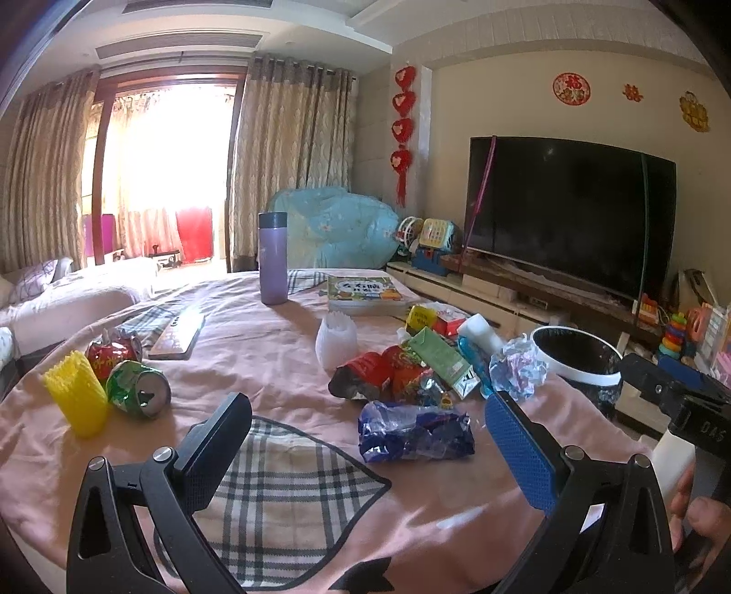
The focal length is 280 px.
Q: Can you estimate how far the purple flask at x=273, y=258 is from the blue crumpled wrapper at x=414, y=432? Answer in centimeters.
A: around 48.9 cm
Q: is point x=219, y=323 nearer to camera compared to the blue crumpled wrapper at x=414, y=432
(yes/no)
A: no
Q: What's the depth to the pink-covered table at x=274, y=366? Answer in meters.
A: around 0.390 m
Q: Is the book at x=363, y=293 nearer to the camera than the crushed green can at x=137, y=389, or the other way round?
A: the crushed green can
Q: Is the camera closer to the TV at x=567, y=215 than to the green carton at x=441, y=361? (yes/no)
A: no
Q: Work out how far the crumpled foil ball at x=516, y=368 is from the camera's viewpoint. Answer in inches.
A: around 13.0 in
